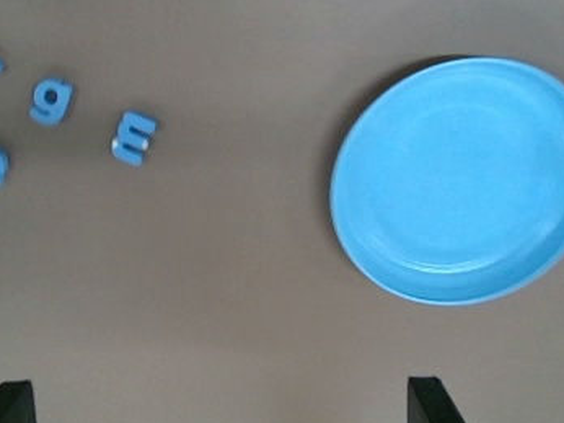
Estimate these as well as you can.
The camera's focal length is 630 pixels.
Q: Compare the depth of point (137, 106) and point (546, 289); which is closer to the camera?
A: point (137, 106)
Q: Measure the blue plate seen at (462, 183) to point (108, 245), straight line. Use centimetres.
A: 27.8 centimetres
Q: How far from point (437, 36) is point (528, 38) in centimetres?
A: 6.6 centimetres
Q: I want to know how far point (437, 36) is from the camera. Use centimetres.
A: 44.0 centimetres
